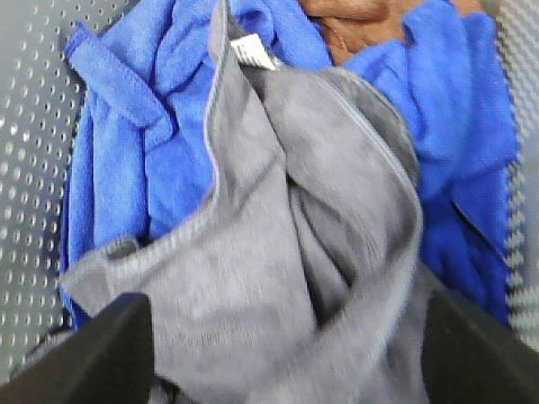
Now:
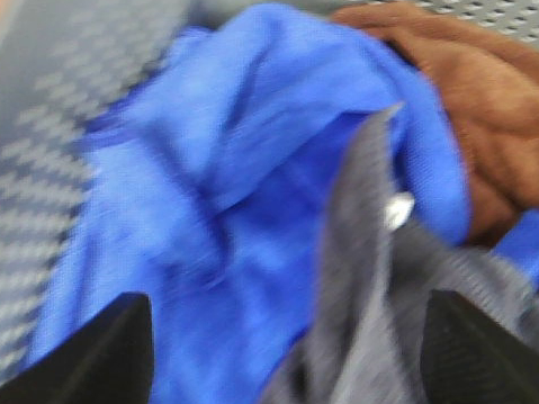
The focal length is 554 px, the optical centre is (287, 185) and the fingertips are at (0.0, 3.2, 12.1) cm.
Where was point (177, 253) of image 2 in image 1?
[139, 116]
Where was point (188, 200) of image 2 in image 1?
[135, 79]
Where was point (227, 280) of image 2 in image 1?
[178, 132]
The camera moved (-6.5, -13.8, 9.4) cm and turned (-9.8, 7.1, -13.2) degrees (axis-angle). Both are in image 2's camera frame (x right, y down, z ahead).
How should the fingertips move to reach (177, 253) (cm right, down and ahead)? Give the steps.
Same point in image 1: (139, 116)
Lens distortion: small
With the camera's turn undone = (139, 116) rotated by (9.8, -7.1, 13.2) degrees = (88, -31)
Parallax in y = -31 - 253 = -284 px
Pixels from centre = -31 - 185 = -216 px
Depth = (focal length · move down - pixels from centre · move ahead) / parallax = (554 · (-13.8) - (-216) · 9.4) / (-284) = (-7645.2 - (-2030.4)) / (-284) = -5614.8 / (-284) = 19.8 cm
Right of the camera = (x - centre x) · depth / focal length = (177 - 287) · 19.8 / 554 = -3.9 cm
Down from the camera = (y - centre y) · depth / focal length = (253 - 185) · 19.8 / 554 = 2.4 cm
Offset = (right, down, depth) - fingertips = (-3.9, 2.4, 19.8) - (0.0, 3.2, 12.1) = (-3.9, -0.8, 7.7) cm
Is that point where the fingertips would close? no
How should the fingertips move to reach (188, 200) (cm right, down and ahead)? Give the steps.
Same point in image 1: (135, 79)
Lens distortion: small
With the camera's turn undone = (135, 79) rotated by (9.8, -7.1, 13.2) degrees = (91, -74)
Parallax in y = -74 - 200 = -274 px
Pixels from centre = -74 - 185 = -259 px
Depth = (focal length · move down - pixels from centre · move ahead) / parallax = (554 · (-13.8) - (-259) · 9.4) / (-274) = (-7645.2 - (-2434.6)) / (-274) = -5210.6 / (-274) = 19.0 cm
Right of the camera = (x - centre x) · depth / focal length = (188 - 287) · 19.0 / 554 = -3.4 cm
Down from the camera = (y - centre y) · depth / focal length = (200 - 185) · 19.0 / 554 = 0.5 cm
Offset = (right, down, depth) - fingertips = (-3.4, 0.5, 19.0) - (0.0, 3.2, 12.1) = (-3.4, -2.7, 6.9) cm
Is that point where the fingertips would close? no
